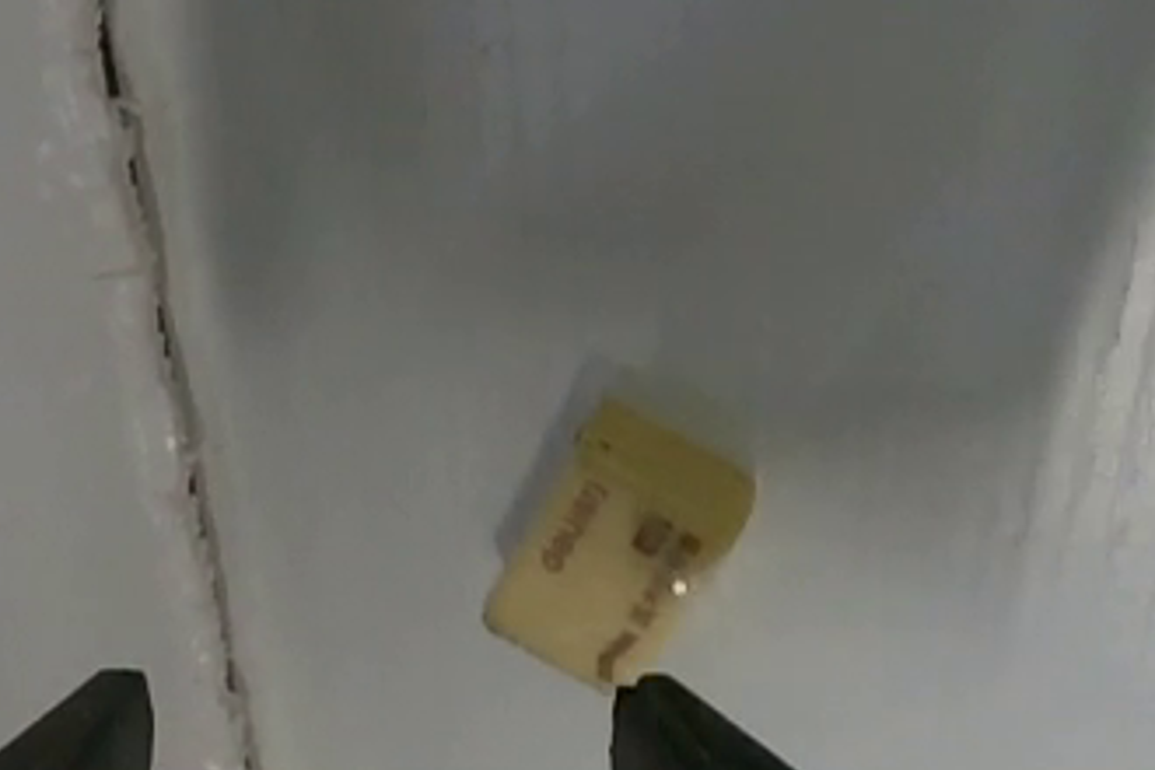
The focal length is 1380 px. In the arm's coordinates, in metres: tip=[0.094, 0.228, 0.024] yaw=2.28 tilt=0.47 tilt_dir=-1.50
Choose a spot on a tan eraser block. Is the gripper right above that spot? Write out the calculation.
Tan eraser block: at (645, 512)
Where the gripper would land: (499, 501)
Offset right in the picture ≈ 0.021 m
Offset up in the picture ≈ 0.009 m
Picture right, in the arm's axes = (cos(yaw), sin(yaw)) = (cos(2.28), sin(2.28)) = (-0.651, 0.759)
Picture up, in the arm's axes = (-sin(yaw), cos(yaw)) = (-0.759, -0.651)
Move = offset right × picture right + offset up × picture up = 0.021 × (-0.651, 0.759) + 0.009 × (-0.759, -0.651) = (-0.021, 0.010) m
Goal = tip + move = (0.094, 0.228) + (-0.021, 0.010) = (0.073, 0.238) m
Distance to move = √((-0.021)² + 0.010²) = 0.023 m
Lined up (within 0.02 m)? 0.023 ≥ 0.02, so no
